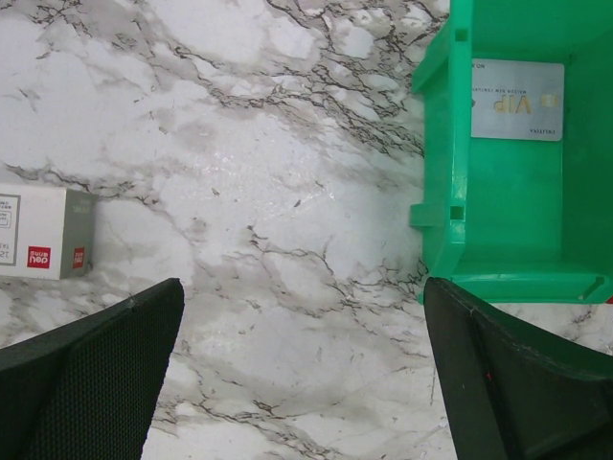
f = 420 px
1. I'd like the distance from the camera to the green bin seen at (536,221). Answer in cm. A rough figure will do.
28 cm, roughly.
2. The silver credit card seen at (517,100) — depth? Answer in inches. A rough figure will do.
Depth: 11 in.
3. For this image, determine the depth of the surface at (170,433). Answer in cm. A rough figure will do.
That's 28 cm.
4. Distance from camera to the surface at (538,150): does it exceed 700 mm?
No.
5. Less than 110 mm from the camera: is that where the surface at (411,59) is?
No.
